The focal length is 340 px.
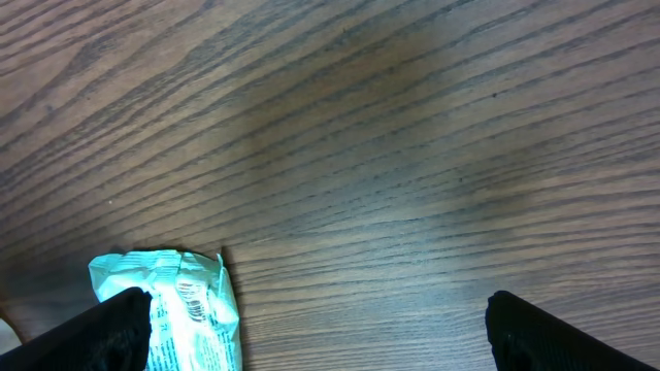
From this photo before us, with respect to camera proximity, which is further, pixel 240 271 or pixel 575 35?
pixel 240 271

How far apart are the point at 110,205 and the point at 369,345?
174 millimetres

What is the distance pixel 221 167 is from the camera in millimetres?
168

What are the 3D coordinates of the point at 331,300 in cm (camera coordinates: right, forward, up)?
(0.3, 19.7, -6.8)

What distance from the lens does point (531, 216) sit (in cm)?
15.9

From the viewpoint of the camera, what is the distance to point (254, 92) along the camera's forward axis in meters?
0.150

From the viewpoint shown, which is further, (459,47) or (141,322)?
(459,47)

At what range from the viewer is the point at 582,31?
0.412 ft

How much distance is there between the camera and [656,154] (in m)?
0.141

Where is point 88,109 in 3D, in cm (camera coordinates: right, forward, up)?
(-11.8, 16.3, 3.7)

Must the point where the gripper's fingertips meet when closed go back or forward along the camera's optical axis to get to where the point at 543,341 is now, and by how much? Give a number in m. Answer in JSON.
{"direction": "back", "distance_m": 0.024}

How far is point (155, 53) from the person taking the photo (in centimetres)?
14.8

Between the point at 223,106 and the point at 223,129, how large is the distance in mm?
11

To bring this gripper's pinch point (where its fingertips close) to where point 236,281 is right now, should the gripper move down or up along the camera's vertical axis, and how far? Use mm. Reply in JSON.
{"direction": "down", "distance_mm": 23}

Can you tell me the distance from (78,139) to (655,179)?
27.4 cm

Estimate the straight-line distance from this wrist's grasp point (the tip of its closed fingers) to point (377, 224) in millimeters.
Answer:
82

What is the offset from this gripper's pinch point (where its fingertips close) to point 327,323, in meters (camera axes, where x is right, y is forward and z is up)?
(0.000, 0.110, -0.050)

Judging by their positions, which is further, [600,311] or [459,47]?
[600,311]

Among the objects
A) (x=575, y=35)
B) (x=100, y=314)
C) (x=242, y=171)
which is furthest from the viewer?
(x=242, y=171)

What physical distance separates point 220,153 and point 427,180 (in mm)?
101

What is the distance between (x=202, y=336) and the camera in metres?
0.189

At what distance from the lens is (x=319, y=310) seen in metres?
0.201

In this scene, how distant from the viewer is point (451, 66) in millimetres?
136

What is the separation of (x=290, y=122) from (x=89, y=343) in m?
0.110

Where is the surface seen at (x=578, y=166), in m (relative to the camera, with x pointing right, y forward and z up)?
(0.111, 0.147, 0.008)

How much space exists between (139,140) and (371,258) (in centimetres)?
13.4

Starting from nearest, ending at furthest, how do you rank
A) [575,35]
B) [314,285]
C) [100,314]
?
[100,314] < [575,35] < [314,285]
